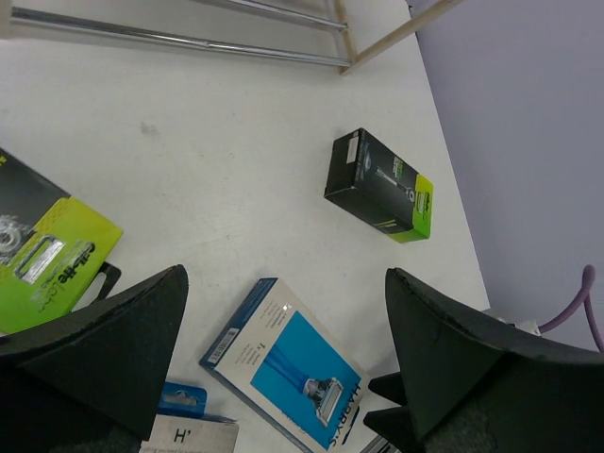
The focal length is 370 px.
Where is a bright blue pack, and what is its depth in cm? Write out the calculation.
Location: (274, 354)
Endpoints: (259, 414), (327, 333)
Span in the image = √((327 − 259)² + (414 − 333)²) = 106 px
True span ≈ 11.3 cm
Depth = focal length × true span ÷ span in the image = 370 × 11.3 ÷ 106 = 39.4 cm
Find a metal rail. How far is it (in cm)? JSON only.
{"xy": [22, 14], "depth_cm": 29.7}
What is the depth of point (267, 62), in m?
0.488
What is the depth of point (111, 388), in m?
0.089
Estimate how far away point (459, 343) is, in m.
0.082
